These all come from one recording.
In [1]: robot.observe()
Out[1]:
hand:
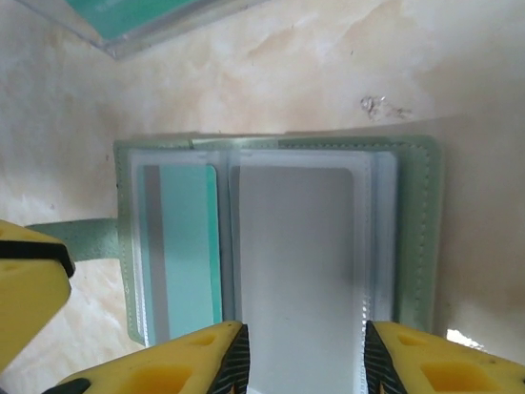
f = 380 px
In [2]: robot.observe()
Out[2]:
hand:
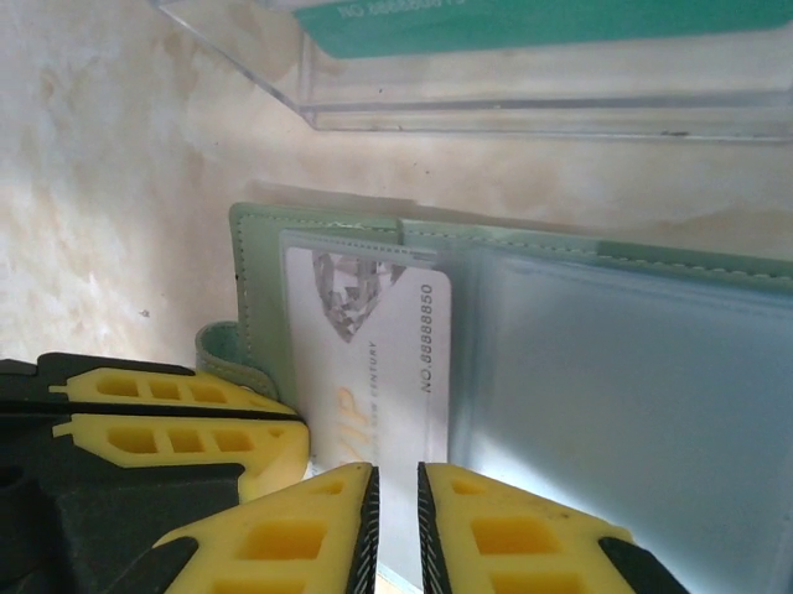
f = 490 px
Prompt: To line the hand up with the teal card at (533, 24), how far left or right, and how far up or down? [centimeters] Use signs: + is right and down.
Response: [2.3, -7.9]

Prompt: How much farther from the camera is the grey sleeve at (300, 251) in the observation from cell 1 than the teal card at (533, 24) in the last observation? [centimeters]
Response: 4.3

